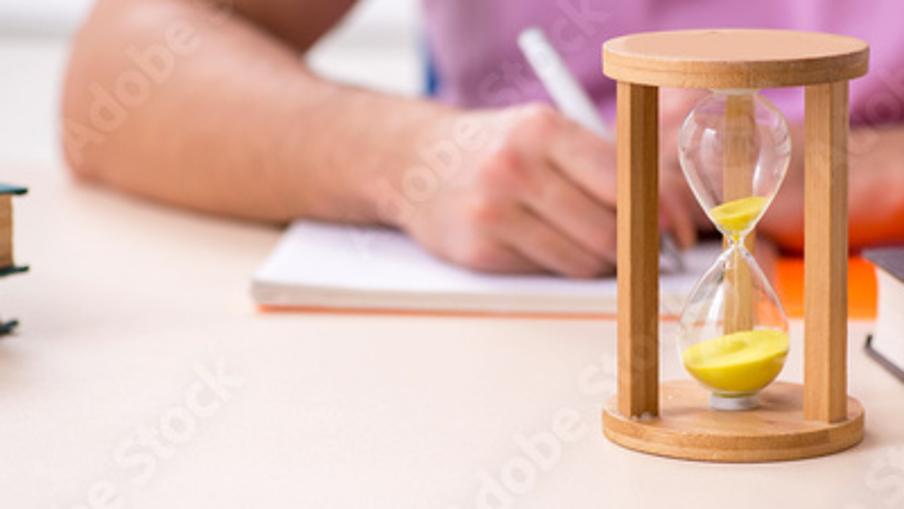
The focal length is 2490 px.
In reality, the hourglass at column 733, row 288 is 7.1 centimeters wide.
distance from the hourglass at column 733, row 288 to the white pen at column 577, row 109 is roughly 22.8 centimeters
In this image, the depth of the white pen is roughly 101.3 centimeters.
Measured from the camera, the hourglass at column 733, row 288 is 79.8 centimeters away.
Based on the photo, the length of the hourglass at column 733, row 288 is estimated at 13.5 centimeters.
